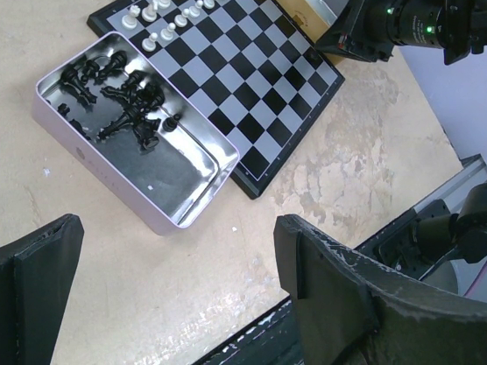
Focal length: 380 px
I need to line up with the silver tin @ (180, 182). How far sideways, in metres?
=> Close to 0.016 metres to the left.
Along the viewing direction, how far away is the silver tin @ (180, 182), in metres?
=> Approximately 0.419 metres.
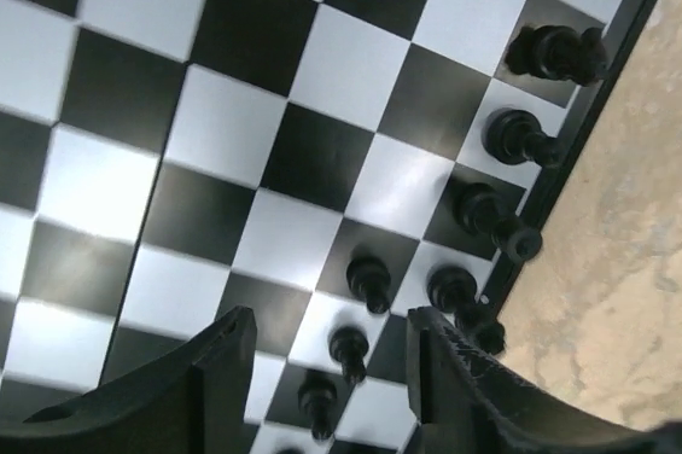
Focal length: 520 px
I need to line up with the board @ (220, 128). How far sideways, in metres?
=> Close to 0.039 metres to the left.
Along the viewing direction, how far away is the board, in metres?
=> Approximately 0.168 metres.
